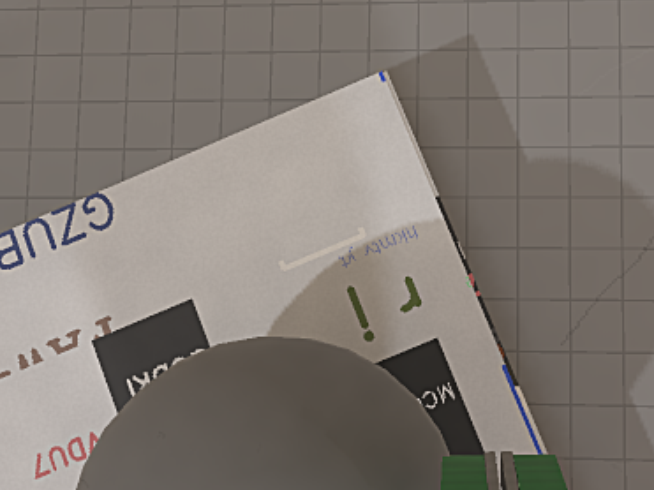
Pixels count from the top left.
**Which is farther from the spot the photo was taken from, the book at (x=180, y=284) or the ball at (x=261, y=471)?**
book

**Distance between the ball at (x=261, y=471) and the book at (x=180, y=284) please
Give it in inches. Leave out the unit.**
3.1

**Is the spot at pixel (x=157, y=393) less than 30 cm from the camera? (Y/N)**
Y

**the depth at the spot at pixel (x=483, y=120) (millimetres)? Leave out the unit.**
207

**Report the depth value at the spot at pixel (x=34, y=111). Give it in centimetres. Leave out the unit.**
23.1

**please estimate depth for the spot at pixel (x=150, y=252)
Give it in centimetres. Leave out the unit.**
18.6

